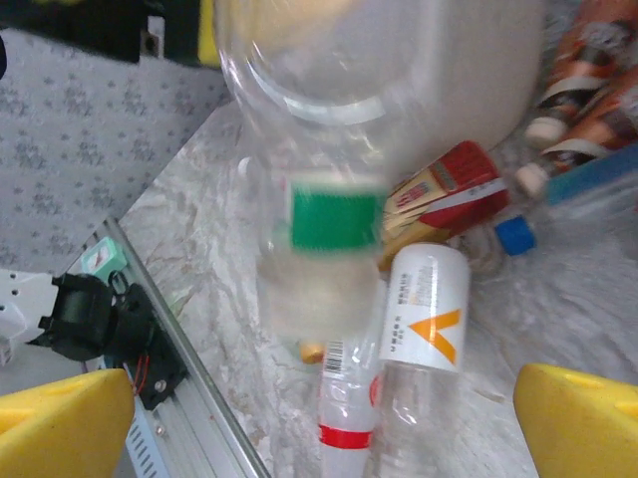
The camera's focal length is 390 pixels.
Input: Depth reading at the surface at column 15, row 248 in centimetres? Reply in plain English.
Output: I'd say 67.0 centimetres.
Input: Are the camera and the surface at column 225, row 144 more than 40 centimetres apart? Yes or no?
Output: yes
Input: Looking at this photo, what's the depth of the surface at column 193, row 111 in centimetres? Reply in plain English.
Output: Depth: 74.5 centimetres.
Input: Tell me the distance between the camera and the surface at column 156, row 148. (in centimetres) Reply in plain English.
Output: It's roughly 73.6 centimetres from the lens.
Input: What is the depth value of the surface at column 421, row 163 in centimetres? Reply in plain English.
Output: It's about 40.6 centimetres away.
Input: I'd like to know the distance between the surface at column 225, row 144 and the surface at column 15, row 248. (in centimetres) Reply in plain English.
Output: Around 41.1 centimetres.
